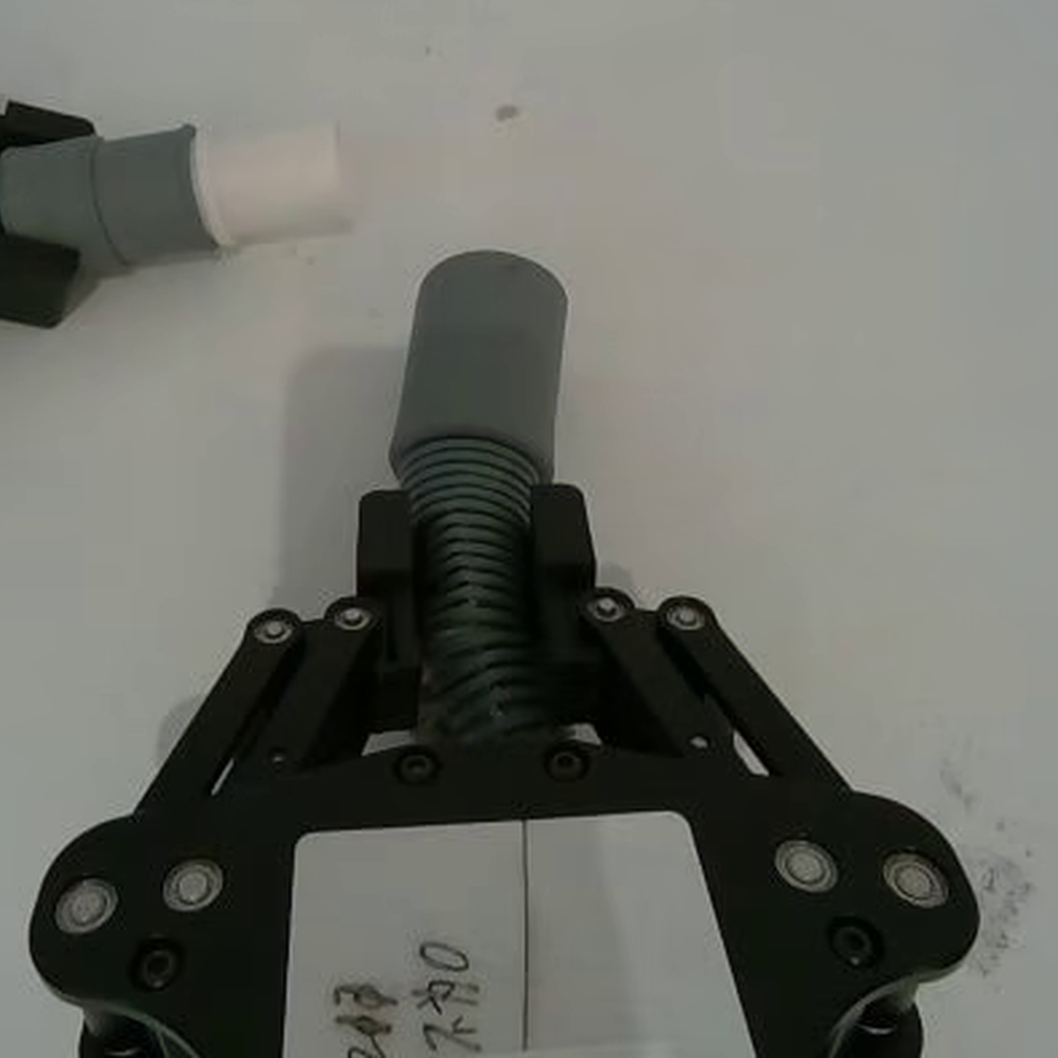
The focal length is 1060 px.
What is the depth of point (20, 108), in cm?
19.5
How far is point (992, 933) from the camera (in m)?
0.139
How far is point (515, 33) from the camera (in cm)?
22.5
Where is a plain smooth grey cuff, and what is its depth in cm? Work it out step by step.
Pixel: (480, 346)
Edges: (408, 355), (560, 369)
Size in pixels = sqrt((560 - 408)**2 + (369 - 355)**2) = 153 px
Actual size ~ 2.5 cm
Distance from the camera = focal length * actual size / size in pixels = 1060 * 2.5 / 153 = 17.3 cm
